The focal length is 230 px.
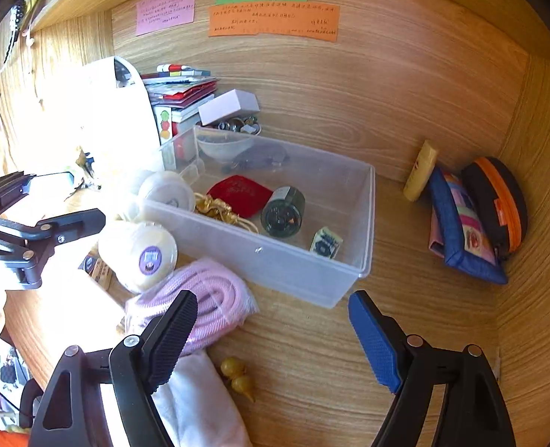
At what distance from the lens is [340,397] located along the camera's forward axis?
144mm

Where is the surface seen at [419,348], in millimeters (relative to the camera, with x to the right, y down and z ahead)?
(52, 44, 61)

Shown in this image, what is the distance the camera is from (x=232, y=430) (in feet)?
0.356

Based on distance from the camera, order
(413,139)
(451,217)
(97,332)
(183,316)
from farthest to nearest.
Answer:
(413,139), (451,217), (97,332), (183,316)

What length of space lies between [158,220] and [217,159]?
16.0 cm

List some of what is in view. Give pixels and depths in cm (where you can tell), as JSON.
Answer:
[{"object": "white round jar", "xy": [167, 192], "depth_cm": 22.3}, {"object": "gold gourd", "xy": [238, 378], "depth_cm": 14.3}, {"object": "red pouch", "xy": [240, 194], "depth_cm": 28.0}, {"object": "yellow tube", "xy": [421, 170], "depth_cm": 28.7}, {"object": "clear plastic bin", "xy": [365, 226]}, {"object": "dark bottle", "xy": [283, 213], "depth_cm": 22.2}]

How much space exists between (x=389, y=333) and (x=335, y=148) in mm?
346

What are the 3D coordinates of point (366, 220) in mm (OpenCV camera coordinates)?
(82, -4, 194)

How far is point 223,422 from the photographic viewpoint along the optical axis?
4.33 inches

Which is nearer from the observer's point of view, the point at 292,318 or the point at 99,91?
the point at 292,318

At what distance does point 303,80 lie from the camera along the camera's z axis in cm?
30.6

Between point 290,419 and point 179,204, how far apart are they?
236 mm

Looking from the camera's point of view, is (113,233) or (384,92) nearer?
(113,233)

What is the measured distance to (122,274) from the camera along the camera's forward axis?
0.537ft

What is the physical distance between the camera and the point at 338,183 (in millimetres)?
281

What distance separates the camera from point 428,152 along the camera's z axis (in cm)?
26.8

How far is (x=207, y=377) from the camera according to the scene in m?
0.135

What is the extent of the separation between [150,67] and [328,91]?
0.353 metres
